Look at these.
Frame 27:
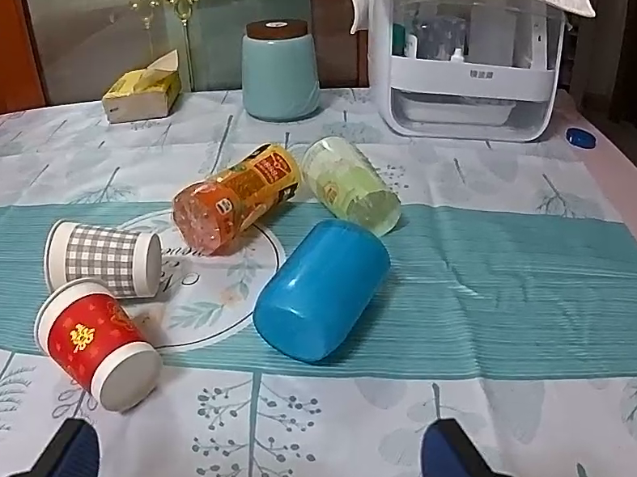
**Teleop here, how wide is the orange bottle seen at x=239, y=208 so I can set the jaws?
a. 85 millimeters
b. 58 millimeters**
b

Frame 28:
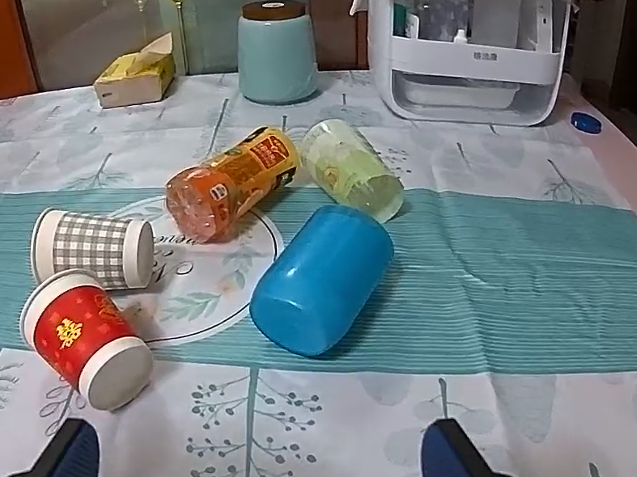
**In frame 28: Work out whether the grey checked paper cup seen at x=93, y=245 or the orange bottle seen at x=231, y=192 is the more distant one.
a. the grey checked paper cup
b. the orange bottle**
b

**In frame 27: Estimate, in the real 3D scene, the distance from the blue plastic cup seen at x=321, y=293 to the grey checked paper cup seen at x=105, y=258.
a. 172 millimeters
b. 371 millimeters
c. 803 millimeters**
a

